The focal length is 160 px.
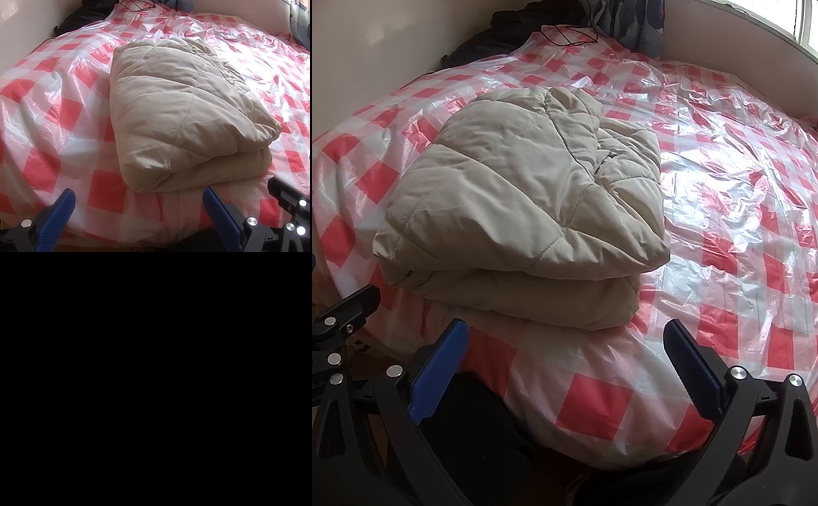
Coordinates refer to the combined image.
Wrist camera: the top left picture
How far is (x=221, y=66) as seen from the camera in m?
0.254

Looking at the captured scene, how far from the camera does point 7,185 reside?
149 millimetres

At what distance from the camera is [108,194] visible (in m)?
0.203

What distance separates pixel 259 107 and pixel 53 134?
31.7cm

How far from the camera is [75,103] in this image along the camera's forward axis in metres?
0.258

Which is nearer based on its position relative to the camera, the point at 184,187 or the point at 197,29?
the point at 184,187

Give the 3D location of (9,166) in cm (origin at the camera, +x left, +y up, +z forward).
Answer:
(21.6, -5.2, 15.2)

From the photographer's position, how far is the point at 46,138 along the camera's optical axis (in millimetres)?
198

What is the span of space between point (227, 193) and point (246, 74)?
17.12 inches

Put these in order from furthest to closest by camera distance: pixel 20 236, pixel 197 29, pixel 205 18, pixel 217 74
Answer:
pixel 205 18, pixel 197 29, pixel 217 74, pixel 20 236

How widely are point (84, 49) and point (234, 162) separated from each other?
41.7 cm

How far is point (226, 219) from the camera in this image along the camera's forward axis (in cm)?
7.1

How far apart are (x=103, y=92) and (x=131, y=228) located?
0.272 metres

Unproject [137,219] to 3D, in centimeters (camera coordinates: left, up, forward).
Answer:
(2.2, -13.0, 19.0)

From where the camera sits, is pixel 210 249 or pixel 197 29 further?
pixel 197 29

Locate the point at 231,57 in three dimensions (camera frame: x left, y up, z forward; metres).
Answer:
(-0.322, 0.292, 0.552)

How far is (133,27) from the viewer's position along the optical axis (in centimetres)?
66.6

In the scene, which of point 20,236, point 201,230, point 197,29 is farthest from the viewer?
point 197,29

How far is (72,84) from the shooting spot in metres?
0.269

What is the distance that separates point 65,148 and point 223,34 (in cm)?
87.8

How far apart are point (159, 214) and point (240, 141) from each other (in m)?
0.145

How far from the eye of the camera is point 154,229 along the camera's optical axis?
0.612 ft
